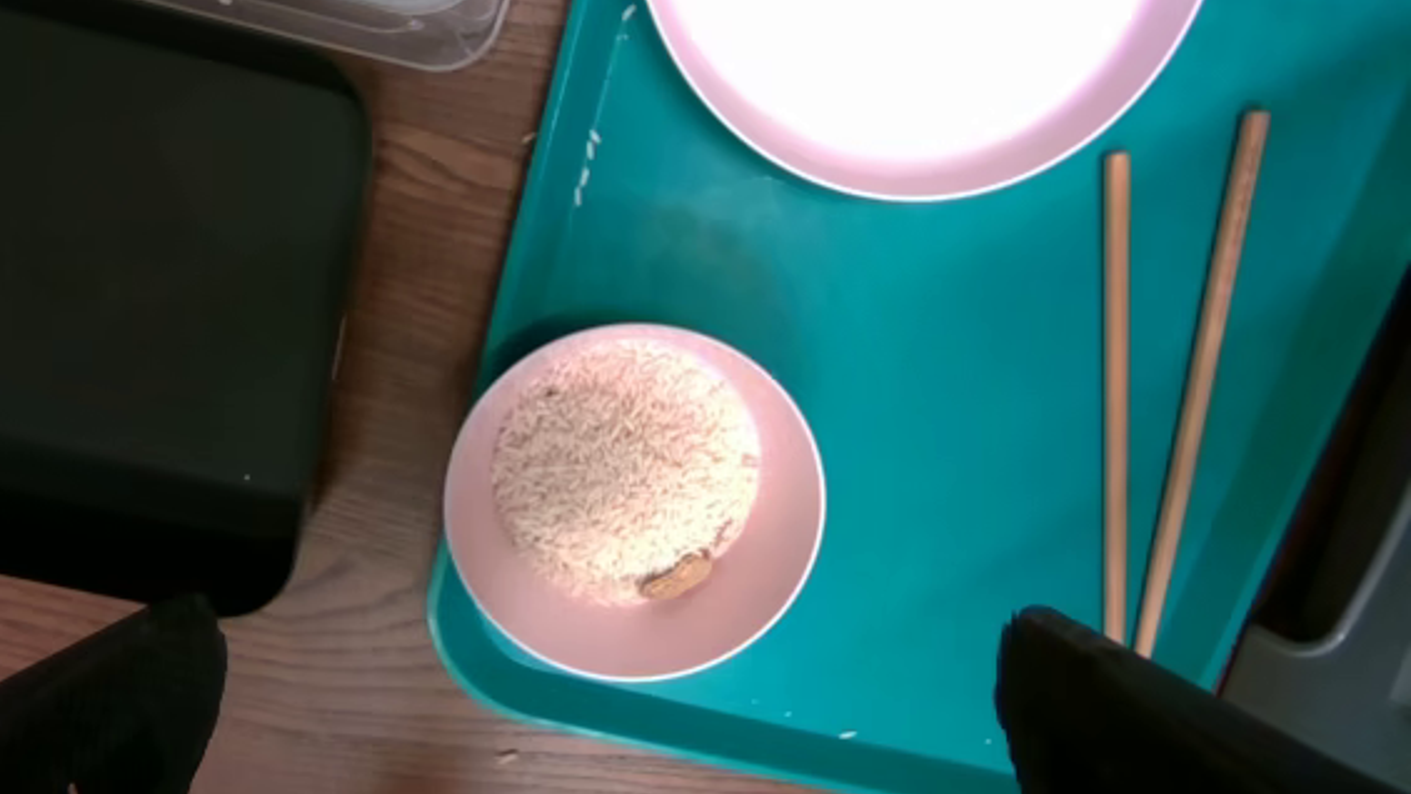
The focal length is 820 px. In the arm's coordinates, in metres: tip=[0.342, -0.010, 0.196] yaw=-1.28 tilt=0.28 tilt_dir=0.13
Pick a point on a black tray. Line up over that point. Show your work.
Black tray: at (63, 275)
Spot straight below the gripper: (586, 353)
Offset right in the picture ≈ -0.181 m
Offset up in the picture ≈ 0.025 m
Picture right, in the arm's axes = (cos(yaw), sin(yaw)) = (cos(-1.28), sin(-1.28)) = (0.287, -0.958)
Picture up, in the arm's axes = (-sin(yaw), cos(yaw)) = (0.958, 0.287)
Move = offset right × picture right + offset up × picture up = -0.181 × (0.287, -0.958) + 0.025 × (0.958, 0.287) = (-0.028, 0.181) m
Goal = tip + move = (0.342, -0.010) + (-0.028, 0.181) = (0.314, 0.171) m
Length of the move = √((-0.028)² + 0.181²) = 0.183 m
Lined up before the move (within 0.02 m)? 0.183 ≥ 0.02, so no
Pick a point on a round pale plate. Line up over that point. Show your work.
Round pale plate: at (927, 26)
Spot straight below the gripper: (586, 353)
Offset right in the picture ≈ 0.114 m
Offset up in the picture ≈ 0.112 m
Picture right, in the arm's axes = (cos(yaw), sin(yaw)) = (cos(-1.28), sin(-1.28)) = (0.287, -0.958)
Picture up, in the arm's axes = (-sin(yaw), cos(yaw)) = (0.958, 0.287)
Move = offset right × picture right + offset up × picture up = 0.114 × (0.287, -0.958) + 0.112 × (0.958, 0.287) = (0.140, -0.077) m
Goal = tip + move = (0.342, -0.010) + (0.140, -0.077) = (0.482, -0.087) m
Length of the move = √(0.140² + (-0.077)²) = 0.160 m
Lined up before the move (within 0.02 m)? 0.160 ≥ 0.02, so no
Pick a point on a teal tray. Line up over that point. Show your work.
Teal tray: at (940, 553)
Spot straight below the gripper: (586, 353)
Offset right in the picture ≈ 0.137 m
Offset up in the picture ≈ -0.080 m
Picture right, in the arm's axes = (cos(yaw), sin(yaw)) = (cos(-1.28), sin(-1.28)) = (0.287, -0.958)
Picture up, in the arm's axes = (-sin(yaw), cos(yaw)) = (0.958, 0.287)
Move = offset right × picture right + offset up × picture up = 0.137 × (0.287, -0.958) + (-0.080) × (0.958, 0.287) = (-0.037, -0.154) m
Goal = tip + move = (0.342, -0.010) + (-0.037, -0.154) = (0.305, -0.164) m
Length of the move = √((-0.037)² + (-0.154)²) = 0.158 m
Lined up before the move (within 0.02 m)? 0.158 ≥ 0.02, so no
